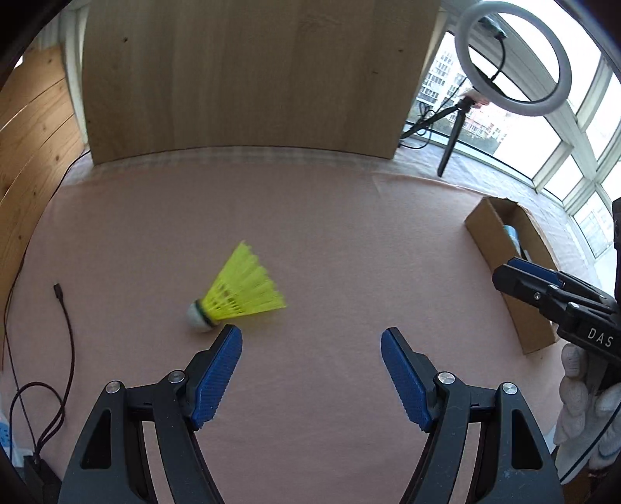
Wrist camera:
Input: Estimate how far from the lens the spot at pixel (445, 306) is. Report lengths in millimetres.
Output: It's about 251 mm away.
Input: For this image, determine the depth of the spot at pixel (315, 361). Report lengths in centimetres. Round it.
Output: It's about 19 cm away.
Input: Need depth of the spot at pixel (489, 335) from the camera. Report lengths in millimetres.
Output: It's 241 mm away.
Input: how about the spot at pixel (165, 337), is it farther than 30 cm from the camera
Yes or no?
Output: No
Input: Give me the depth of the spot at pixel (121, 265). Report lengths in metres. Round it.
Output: It's roughly 0.19 m from the lens.
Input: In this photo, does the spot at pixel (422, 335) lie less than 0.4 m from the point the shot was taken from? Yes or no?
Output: Yes
